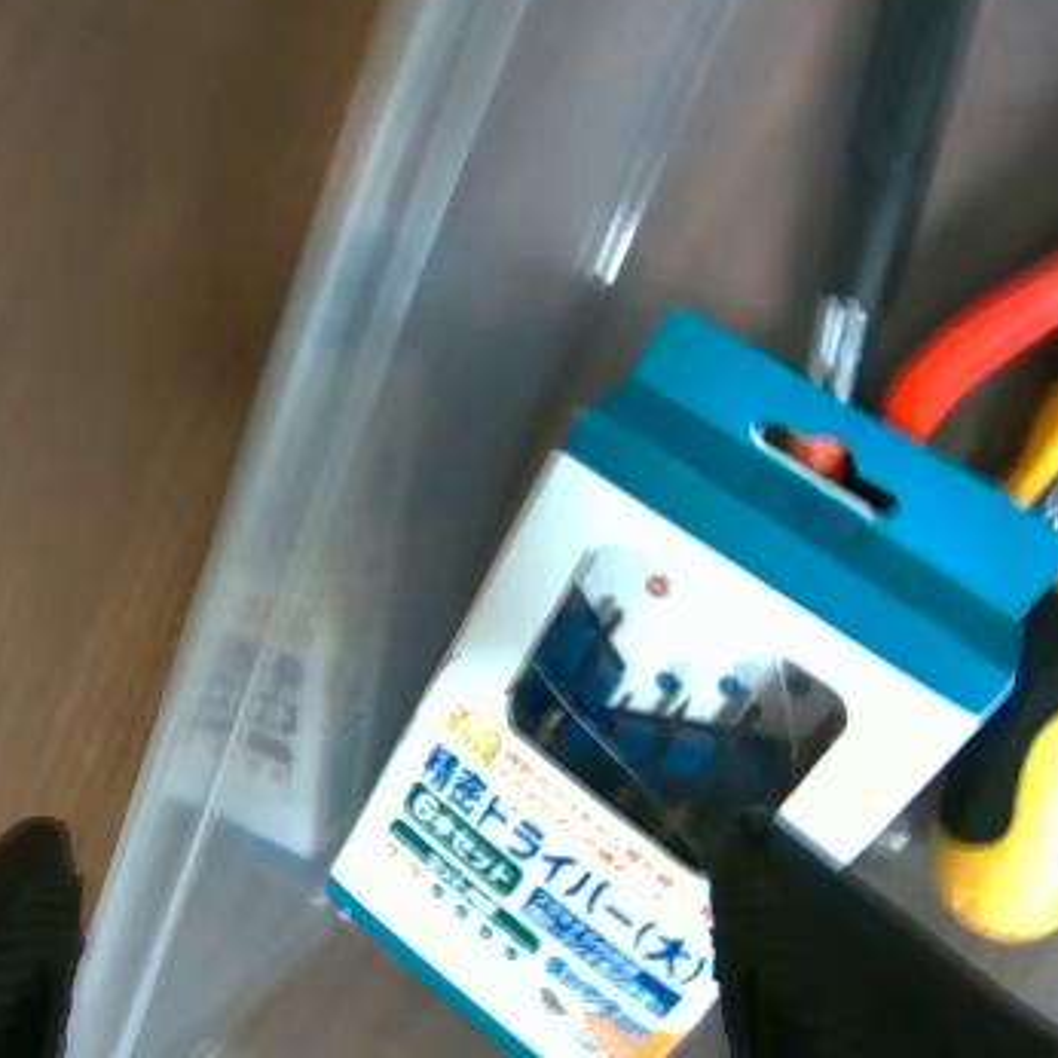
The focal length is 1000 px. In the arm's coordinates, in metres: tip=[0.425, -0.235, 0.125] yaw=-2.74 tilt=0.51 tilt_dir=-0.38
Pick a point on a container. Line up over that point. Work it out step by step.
Container: at (472, 307)
Spot straight below the gripper: (593, 667)
Gap right in the image ≈ -0.040 m
Gap up in the image ≈ 0.066 m
Image right, in the arm's axes = (cos(yaw), sin(yaw)) = (cos(-2.74), sin(-2.74)) = (-0.920, -0.391)
Image up, in the arm's axes = (-sin(yaw), cos(yaw)) = (0.391, -0.920)
Move = gap right × image right + gap up × image up = -0.040 × (-0.920, -0.391) + 0.066 × (0.391, -0.920) = (0.063, -0.045) m
Target = tip + move = (0.425, -0.235) + (0.063, -0.045) = (0.488, -0.280) m
Length of the move = √(0.063² + (-0.045)²) = 0.077 m
Lined up to begin with (within 0.02 m)? 0.077 ≥ 0.02, so no
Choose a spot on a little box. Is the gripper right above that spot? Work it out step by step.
Little box: at (738, 646)
Spot straight below the gripper: (593, 667)
Gap right in the image ≈ 0.024 m
Gap up in the image ≈ 0.007 m
Image right, in the arm's axes = (cos(yaw), sin(yaw)) = (cos(-2.74), sin(-2.74)) = (-0.920, -0.391)
Image up, in the arm's axes = (-sin(yaw), cos(yaw)) = (0.391, -0.920)
Move = gap right × image right + gap up × image up = 0.024 × (-0.920, -0.391) + 0.007 × (0.391, -0.920) = (-0.019, -0.016) m
Target = tip + move = (0.425, -0.235) + (-0.019, -0.016) = (0.406, -0.251) m
Length of the move = √((-0.019)² + (-0.016)²) = 0.025 m
Lined up (within 0.02 m)? 0.025 ≥ 0.02, so no
